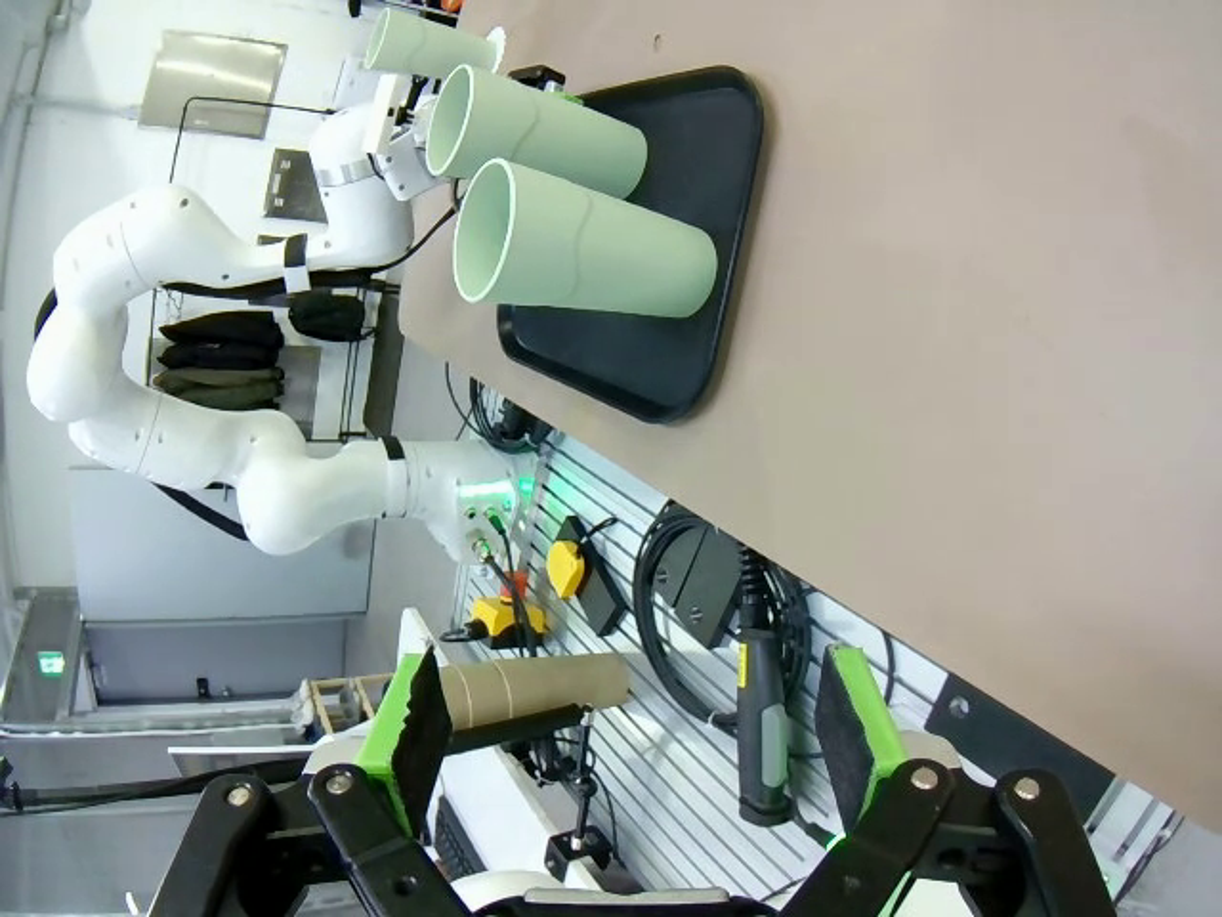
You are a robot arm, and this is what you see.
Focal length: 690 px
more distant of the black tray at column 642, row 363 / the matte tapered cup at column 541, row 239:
the black tray
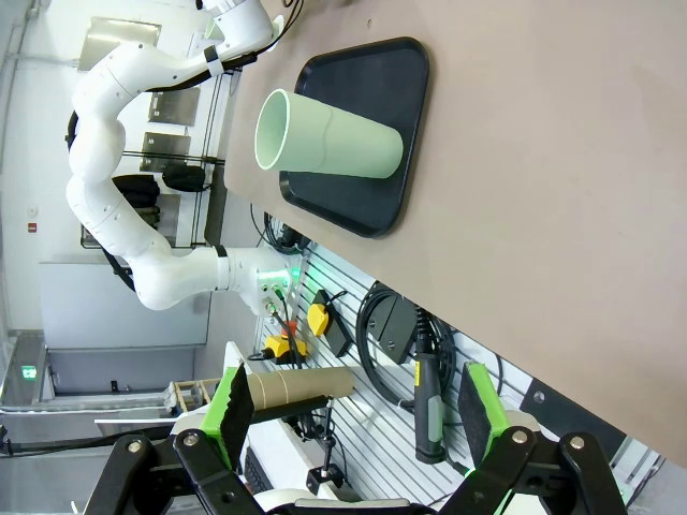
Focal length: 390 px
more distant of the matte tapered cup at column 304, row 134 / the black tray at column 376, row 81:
the black tray
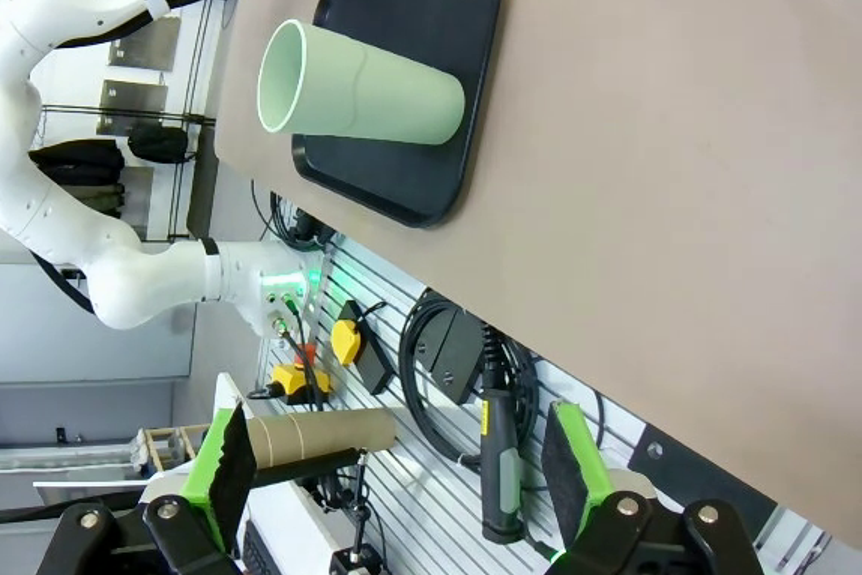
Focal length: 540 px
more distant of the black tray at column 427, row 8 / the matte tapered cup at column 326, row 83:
the black tray
